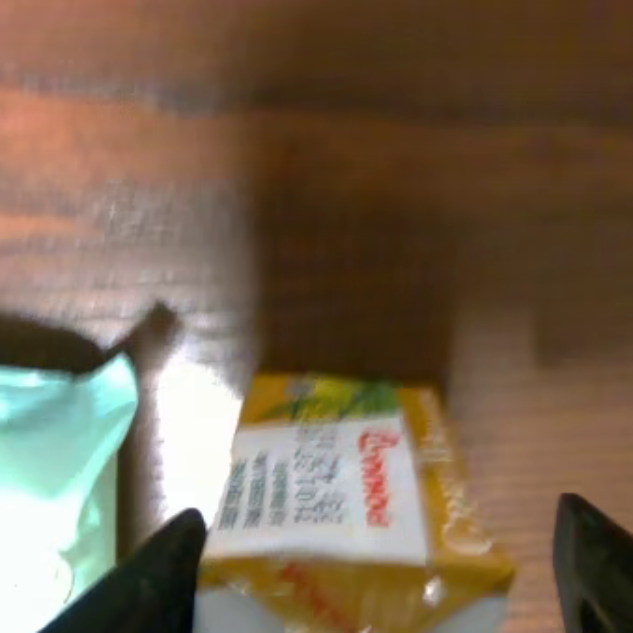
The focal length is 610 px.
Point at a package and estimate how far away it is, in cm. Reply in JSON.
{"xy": [359, 572], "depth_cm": 6.9}
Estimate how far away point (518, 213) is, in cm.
11.3
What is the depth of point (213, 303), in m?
0.114
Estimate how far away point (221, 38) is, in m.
0.101
